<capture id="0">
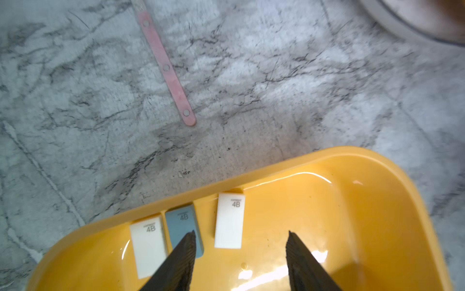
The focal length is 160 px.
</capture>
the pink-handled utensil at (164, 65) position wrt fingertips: 0.07 m left, 0.08 m up, 0.11 m forward
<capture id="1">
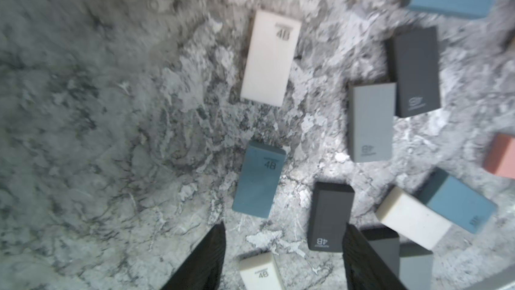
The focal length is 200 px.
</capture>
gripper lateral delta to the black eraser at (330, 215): 0.03 m right
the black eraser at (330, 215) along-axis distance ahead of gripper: 0.03 m
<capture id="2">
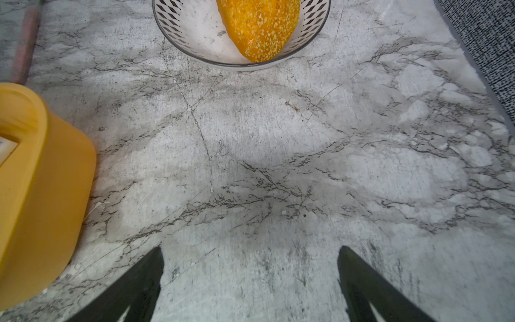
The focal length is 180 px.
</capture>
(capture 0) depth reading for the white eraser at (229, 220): 0.14 m
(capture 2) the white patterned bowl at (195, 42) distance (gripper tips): 0.24 m
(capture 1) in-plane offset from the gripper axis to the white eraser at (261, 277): 0.01 m left, 0.07 m down
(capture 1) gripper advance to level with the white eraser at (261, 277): 0.02 m
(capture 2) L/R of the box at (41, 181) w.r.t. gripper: Left
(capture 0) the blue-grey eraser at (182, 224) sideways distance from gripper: 0.05 m left
